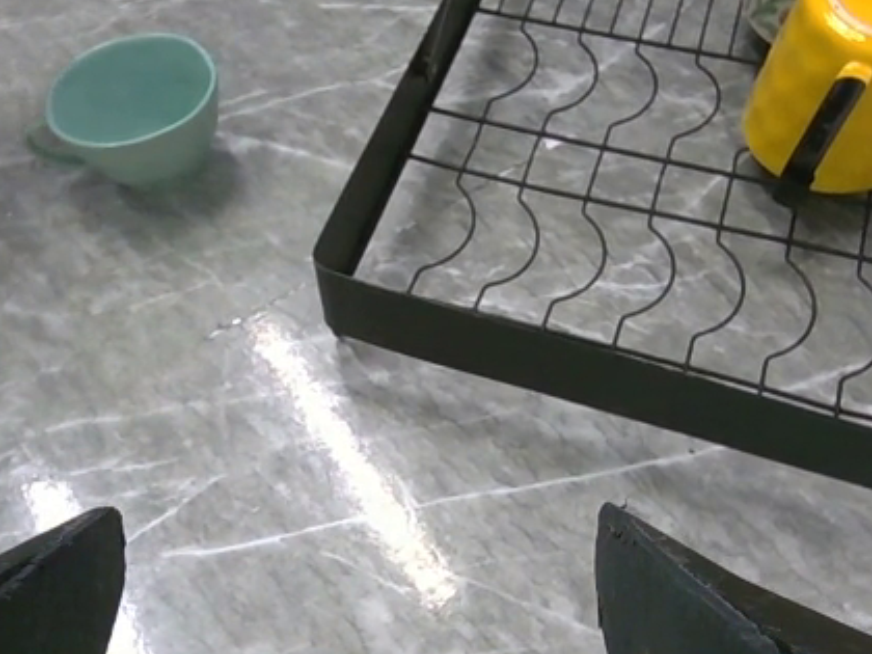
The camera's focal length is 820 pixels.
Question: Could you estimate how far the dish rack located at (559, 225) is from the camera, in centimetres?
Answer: 45.5 centimetres

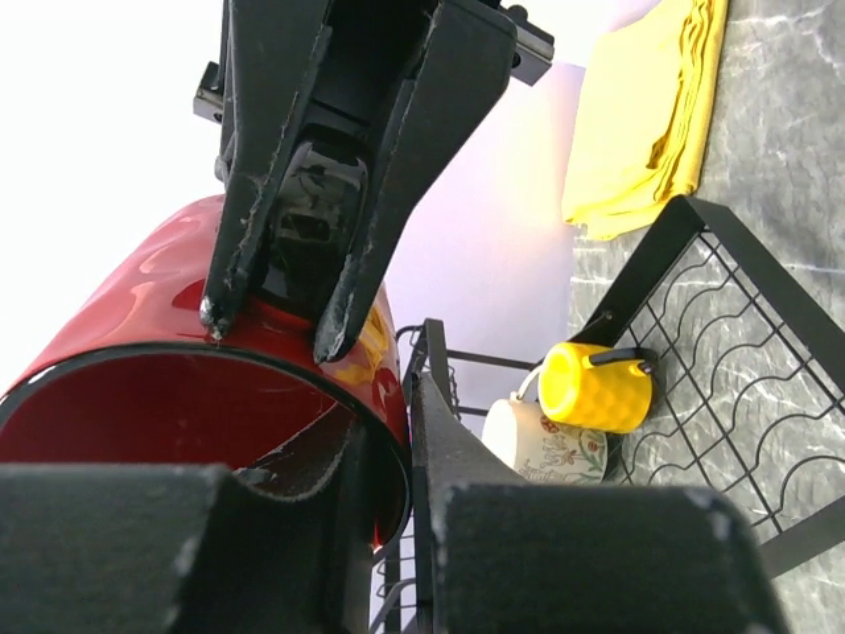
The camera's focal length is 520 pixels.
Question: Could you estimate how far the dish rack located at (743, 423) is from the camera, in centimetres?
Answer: 42.9 centimetres

